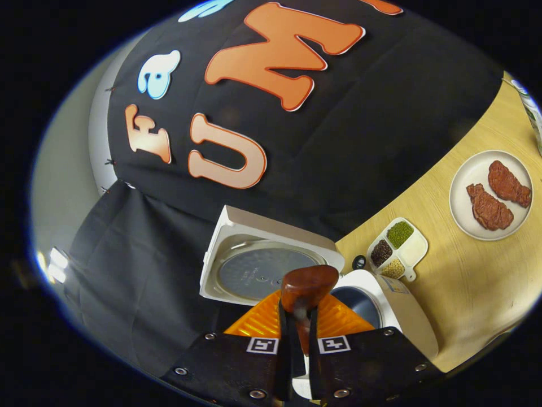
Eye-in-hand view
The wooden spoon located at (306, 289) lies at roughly 9 centimetres from the camera.
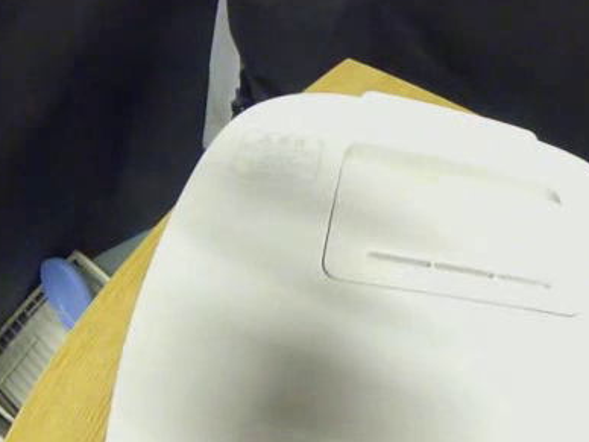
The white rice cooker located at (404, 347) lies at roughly 18 centimetres from the camera.
